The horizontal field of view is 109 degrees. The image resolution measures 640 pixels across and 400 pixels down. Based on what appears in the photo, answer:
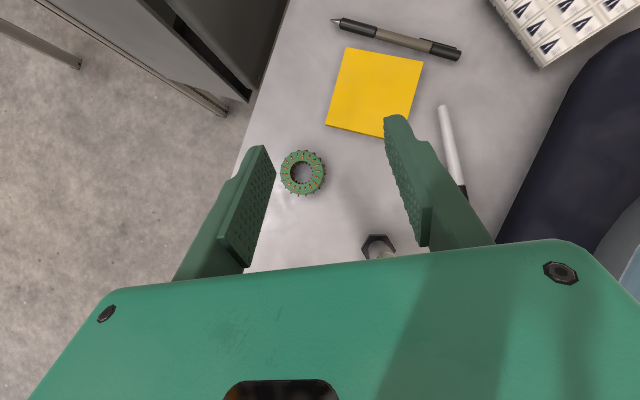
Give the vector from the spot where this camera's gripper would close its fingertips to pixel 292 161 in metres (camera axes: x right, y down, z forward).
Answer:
(-0.033, -0.007, 0.109)

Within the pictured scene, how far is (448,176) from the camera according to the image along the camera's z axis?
7.8 cm

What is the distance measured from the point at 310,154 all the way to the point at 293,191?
0.144 feet

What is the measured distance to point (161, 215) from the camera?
0.78m

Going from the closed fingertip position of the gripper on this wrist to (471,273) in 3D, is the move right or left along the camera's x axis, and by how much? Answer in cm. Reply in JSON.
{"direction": "right", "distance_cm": 2.4}

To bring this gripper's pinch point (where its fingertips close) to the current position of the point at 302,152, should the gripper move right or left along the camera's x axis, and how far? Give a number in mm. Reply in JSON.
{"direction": "left", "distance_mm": 22}

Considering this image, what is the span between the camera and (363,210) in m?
0.26

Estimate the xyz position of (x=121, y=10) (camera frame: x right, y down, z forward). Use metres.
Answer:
(-0.215, -0.205, 0.250)

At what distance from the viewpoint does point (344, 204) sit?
0.26m

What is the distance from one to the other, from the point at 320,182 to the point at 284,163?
0.04m

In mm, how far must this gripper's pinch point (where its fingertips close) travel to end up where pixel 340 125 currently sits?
121

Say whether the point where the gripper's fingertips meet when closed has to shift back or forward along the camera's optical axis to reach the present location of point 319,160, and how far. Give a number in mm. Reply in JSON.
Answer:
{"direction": "forward", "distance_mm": 105}

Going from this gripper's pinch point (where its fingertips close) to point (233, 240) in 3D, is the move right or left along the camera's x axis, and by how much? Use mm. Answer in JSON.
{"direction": "left", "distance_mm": 37}

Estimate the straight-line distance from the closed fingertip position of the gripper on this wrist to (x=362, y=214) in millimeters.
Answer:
133

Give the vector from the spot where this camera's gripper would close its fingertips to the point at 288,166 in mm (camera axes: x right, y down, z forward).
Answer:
(-37, -1, 109)

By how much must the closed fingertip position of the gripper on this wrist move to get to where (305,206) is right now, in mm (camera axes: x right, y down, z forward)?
(-20, 43, 123)

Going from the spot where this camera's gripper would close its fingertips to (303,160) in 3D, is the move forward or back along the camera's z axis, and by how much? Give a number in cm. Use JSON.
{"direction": "forward", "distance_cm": 10.7}

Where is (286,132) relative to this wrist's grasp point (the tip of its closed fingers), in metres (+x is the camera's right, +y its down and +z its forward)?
(-0.042, -0.043, 0.125)

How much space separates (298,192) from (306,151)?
0.04 metres

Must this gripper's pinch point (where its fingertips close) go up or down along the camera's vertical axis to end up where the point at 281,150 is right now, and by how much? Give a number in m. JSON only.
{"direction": "up", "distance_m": 0.022}
